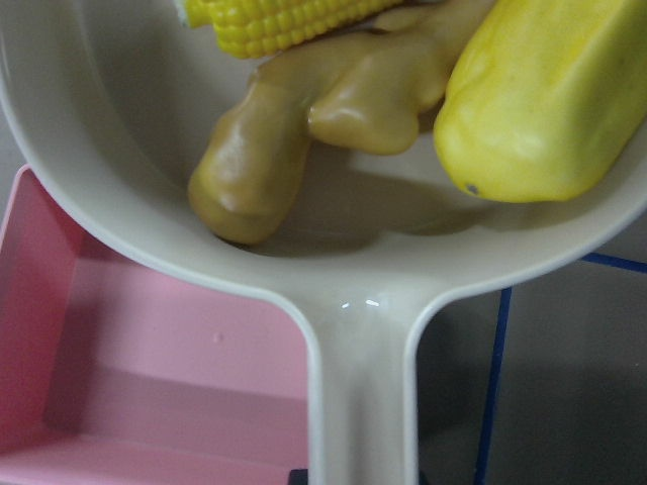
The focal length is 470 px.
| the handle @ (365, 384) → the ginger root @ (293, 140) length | 0.080 m |
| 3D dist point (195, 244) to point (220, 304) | 0.304 m |
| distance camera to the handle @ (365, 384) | 0.134 m |
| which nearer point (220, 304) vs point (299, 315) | point (299, 315) |
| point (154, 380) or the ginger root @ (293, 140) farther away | point (154, 380) |
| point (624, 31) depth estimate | 0.125 m |
